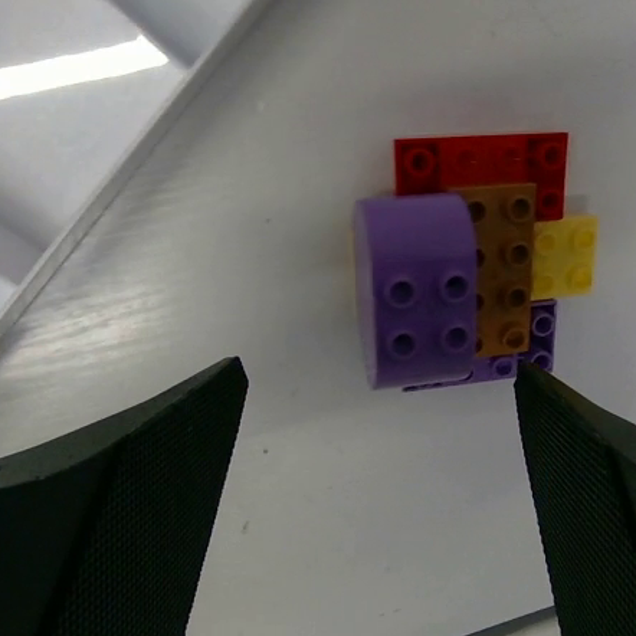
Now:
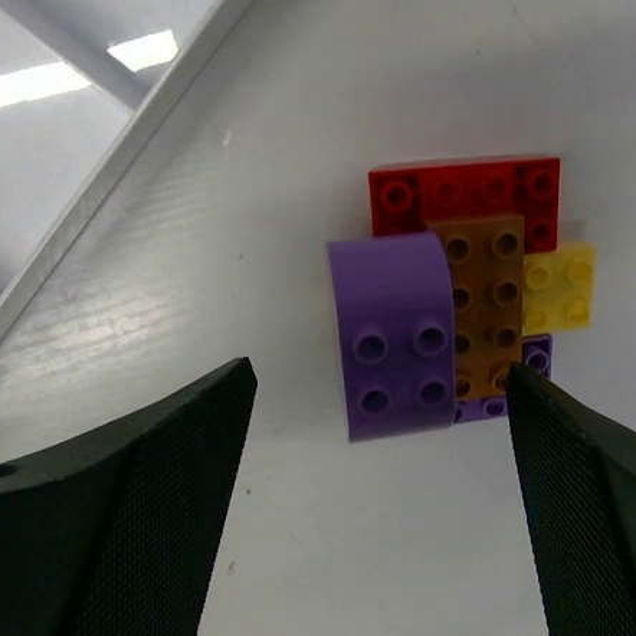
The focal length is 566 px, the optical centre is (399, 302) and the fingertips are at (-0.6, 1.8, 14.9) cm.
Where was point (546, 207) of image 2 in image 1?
[554, 178]
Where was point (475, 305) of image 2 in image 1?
[490, 266]
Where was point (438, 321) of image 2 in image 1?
[462, 270]
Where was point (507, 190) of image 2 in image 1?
[520, 160]
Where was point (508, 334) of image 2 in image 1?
[519, 294]
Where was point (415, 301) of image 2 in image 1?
[442, 251]
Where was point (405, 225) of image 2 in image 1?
[427, 188]
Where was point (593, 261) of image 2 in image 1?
[596, 230]
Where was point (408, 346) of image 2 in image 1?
[436, 292]
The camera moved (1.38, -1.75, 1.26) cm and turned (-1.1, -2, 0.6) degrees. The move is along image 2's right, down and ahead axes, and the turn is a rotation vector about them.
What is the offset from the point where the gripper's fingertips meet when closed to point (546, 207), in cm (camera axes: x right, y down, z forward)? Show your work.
Match in image 1: (554, 178)
Lens distortion: small
Without the rotation = (554, 178) rotated by (1.1, 2, -0.6) degrees = (575, 163)
Parallax in y = 163 - 207 = -44 px
Pixels from centre = 163 - 302 = -139 px
Depth = (focal length * move down - pixels from centre * move ahead) / parallax = (566 * (-1.75) - (-139) * 1.26) / (-44) = (-990.5 - (-175.14)) / (-44) = -815.36 / (-44) = 18.5 cm
Right of the camera = (x - centre x) * depth / focal length = (546 - 399) * 18.5 / 566 = 4.8 cm
Down from the camera = (y - centre y) * depth / focal length = (207 - 302) * 18.5 / 566 = -3.1 cm
Offset = (right, down, depth) - fingertips = (4.8, -3.1, 18.5) - (-0.6, 1.8, 14.9) = (5.4, -4.9, 3.6) cm
Would closing now pinch that exact spot? no
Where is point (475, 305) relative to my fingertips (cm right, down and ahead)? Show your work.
Match in image 1: (490, 266)
Lens distortion: small
Without the rotation = (490, 266) rotated by (1.1, 2, -0.6) degrees = (510, 254)
Parallax in y = 254 - 305 = -51 px
Pixels from centre = 254 - 302 = -48 px
Depth = (focal length * move down - pixels from centre * move ahead) / parallax = (566 * (-1.75) - (-48) * 1.26) / (-51) = (-990.5 - (-60.48)) / (-51) = -930.02 / (-51) = 18.2 cm
Right of the camera = (x - centre x) * depth / focal length = (475 - 399) * 18.2 / 566 = 2.4 cm
Down from the camera = (y - centre y) * depth / focal length = (305 - 302) * 18.2 / 566 = 0.1 cm
Offset = (right, down, depth) - fingertips = (2.4, 0.1, 18.2) - (-0.6, 1.8, 14.9) = (3.0, -1.7, 3.3) cm
Would closing now pinch that exact spot? no
